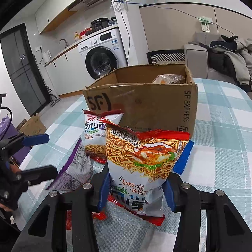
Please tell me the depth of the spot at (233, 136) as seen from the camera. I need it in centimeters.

About 16.5cm.

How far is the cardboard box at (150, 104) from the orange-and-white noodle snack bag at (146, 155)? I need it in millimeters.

About 107mm.

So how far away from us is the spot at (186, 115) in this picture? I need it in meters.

About 0.160m.

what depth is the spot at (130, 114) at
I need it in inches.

About 8.0in.

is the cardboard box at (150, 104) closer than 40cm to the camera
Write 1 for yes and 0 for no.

1

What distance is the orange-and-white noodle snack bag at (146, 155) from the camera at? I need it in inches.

About 3.3in.

